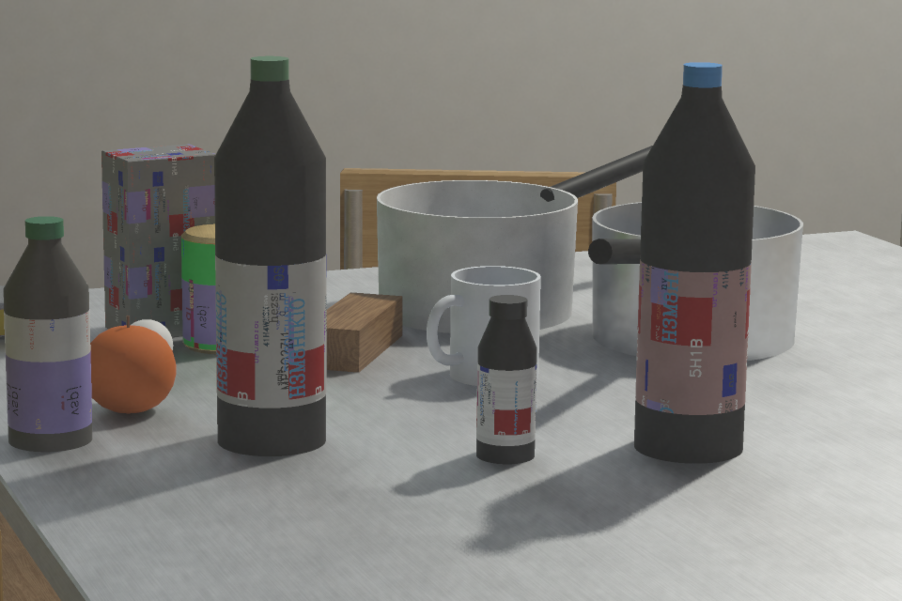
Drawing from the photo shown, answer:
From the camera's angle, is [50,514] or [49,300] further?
[49,300]

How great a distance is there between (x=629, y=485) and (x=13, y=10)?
9.677 feet

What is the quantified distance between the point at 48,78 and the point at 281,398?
9.160ft

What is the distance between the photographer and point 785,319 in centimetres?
215.4

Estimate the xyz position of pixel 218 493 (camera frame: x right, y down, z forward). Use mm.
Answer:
(-175, 145, 1731)

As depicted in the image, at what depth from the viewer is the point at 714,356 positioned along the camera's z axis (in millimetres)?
1801

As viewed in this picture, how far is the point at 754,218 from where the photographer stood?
226.3cm

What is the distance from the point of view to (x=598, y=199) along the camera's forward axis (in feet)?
11.433

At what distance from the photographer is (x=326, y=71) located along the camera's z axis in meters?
4.462

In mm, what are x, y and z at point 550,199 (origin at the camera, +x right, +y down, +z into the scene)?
(101, -103, 2345)

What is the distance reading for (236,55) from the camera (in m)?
4.460

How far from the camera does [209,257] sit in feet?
6.909

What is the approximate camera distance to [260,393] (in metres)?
1.812

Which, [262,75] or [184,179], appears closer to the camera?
[262,75]

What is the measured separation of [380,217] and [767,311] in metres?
0.397

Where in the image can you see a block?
(361, 330)

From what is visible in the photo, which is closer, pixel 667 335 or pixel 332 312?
pixel 667 335

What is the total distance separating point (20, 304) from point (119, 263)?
14.60 inches
